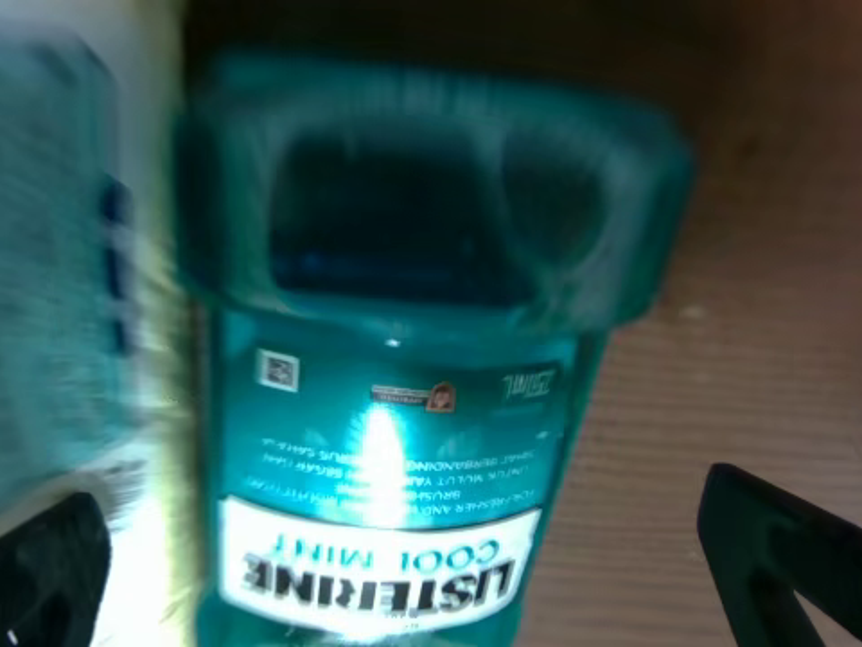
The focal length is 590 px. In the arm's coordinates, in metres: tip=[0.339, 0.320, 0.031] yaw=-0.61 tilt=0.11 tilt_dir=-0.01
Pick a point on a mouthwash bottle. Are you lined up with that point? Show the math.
Mouthwash bottle: at (392, 414)
Going straight down, the gripper lands at: (383, 523)
Error right in the picture: about 0.001 m
Error up in the picture: about 0.021 m
Picture right, in the arm's axes = (cos(yaw), sin(yaw)) = (cos(-0.61), sin(-0.61)) = (0.820, -0.573)
Picture up, in the arm's axes = (-sin(yaw), cos(yaw)) = (0.573, 0.820)
Move = error right * picture right + error up * picture up = 0.001 * (0.820, -0.573) + 0.021 * (0.573, 0.820) = (0.013, 0.017) m
Goal = tip + move = (0.339, 0.320) + (0.013, 0.017) = (0.352, 0.337) m
Length of the move = sqrt(0.013^2 + 0.017^2) = 0.021 m
Lined up (within 0.02 m)? 0.021 >= 0.02, so no
